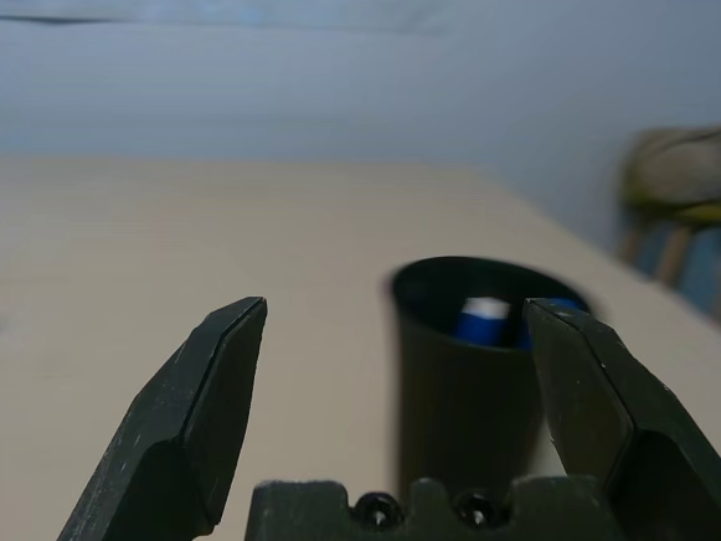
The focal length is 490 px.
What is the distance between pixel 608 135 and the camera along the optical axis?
146.7cm

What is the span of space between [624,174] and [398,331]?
1.502 metres

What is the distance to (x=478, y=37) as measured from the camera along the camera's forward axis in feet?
4.381

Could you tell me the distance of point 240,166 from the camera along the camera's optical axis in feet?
3.083

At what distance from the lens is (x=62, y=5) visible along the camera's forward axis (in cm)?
122.0

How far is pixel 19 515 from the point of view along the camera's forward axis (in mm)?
212

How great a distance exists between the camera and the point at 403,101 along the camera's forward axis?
4.548 ft

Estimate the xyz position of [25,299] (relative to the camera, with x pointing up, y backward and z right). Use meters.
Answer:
(-0.025, -0.399, -0.283)

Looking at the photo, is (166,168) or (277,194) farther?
(166,168)

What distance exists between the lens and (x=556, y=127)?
1.445 m

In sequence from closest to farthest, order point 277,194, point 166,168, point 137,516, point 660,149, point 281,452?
point 137,516, point 281,452, point 277,194, point 166,168, point 660,149

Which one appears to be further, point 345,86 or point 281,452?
point 345,86

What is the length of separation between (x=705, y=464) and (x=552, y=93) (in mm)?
1524

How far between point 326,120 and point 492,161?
50.5cm

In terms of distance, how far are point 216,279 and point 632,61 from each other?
4.671 feet

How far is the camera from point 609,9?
1.330m

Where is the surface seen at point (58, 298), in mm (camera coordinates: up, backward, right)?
(-24, -405, -258)

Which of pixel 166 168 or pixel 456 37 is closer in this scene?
pixel 166 168

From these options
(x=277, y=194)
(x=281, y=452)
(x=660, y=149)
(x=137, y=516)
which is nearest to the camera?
(x=137, y=516)

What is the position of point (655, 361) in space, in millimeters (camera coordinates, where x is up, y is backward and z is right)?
(-68, -369, 221)

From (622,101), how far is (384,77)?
69.7 cm

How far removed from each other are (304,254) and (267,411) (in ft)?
0.853

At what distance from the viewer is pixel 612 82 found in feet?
4.614
